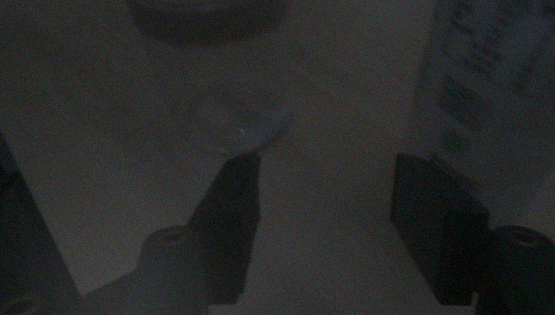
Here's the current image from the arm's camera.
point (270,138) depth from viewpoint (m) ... 0.212
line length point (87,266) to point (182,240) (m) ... 0.129
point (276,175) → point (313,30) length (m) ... 0.177
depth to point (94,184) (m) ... 0.202
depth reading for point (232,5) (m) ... 0.141
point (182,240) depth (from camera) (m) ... 0.067
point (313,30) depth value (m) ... 0.312
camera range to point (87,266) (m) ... 0.167
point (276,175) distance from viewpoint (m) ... 0.198
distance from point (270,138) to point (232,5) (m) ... 0.089
